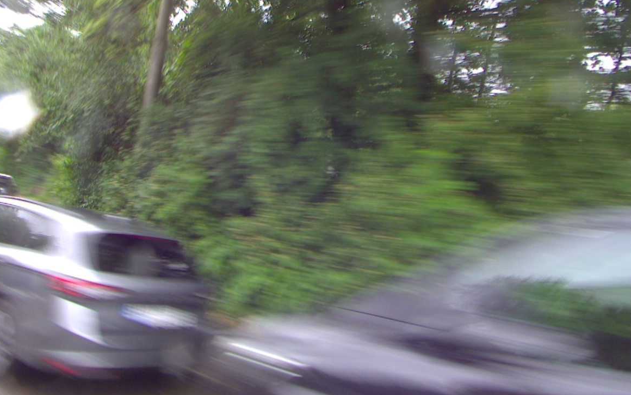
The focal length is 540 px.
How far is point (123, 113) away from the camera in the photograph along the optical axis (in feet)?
39.3

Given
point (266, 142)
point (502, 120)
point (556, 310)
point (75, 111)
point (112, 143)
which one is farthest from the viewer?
point (112, 143)

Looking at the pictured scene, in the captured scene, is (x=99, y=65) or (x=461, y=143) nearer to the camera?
(x=461, y=143)

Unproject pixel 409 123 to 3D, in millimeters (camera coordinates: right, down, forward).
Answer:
(1547, -1176, 9247)

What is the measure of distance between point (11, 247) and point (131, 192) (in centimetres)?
653

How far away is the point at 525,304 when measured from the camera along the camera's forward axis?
7.09ft

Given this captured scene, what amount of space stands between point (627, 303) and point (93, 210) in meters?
13.4

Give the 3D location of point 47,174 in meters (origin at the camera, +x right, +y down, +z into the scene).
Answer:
(-20.11, -1.71, 38.36)

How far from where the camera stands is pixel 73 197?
14.4 m

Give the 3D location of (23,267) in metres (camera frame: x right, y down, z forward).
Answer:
(-2.37, 0.55, 4.12)

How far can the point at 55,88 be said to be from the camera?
40.4 feet

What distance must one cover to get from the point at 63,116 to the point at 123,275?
969 cm

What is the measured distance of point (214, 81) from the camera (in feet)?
33.7

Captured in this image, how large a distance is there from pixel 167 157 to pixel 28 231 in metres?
5.60

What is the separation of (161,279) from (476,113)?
4.34 metres

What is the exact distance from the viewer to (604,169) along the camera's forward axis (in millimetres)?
6859

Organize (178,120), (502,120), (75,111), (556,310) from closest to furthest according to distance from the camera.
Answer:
(556,310) → (502,120) → (178,120) → (75,111)

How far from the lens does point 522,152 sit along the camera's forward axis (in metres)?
6.73

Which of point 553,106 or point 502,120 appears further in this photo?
point 502,120

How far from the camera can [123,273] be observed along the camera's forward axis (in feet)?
13.2

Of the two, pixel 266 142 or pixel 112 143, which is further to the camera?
pixel 112 143

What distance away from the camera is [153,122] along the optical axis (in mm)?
10839

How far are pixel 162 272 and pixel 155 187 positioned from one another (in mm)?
5548
